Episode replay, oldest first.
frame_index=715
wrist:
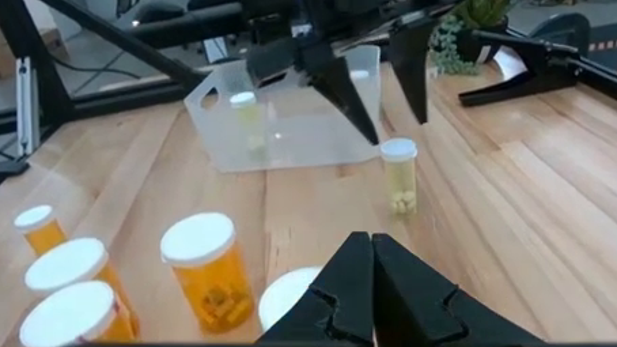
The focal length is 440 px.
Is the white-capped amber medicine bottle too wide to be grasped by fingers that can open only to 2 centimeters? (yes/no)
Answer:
Yes.
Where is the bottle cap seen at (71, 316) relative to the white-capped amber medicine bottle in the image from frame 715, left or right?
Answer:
Left.
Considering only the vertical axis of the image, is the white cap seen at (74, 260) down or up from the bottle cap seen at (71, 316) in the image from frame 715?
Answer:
Up.
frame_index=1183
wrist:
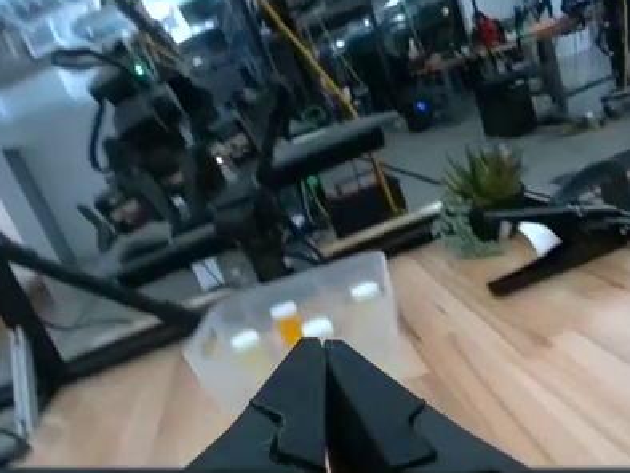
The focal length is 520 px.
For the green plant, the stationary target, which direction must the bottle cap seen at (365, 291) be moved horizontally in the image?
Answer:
Right.
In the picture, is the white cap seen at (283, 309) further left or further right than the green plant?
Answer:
Left.
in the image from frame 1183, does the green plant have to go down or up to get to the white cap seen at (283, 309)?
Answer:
Down.
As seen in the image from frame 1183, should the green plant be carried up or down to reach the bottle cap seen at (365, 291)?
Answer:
Down.
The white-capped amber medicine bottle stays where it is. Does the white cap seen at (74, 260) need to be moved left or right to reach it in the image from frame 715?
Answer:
Right.
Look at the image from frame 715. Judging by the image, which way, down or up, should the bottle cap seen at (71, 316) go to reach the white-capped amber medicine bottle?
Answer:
Up.
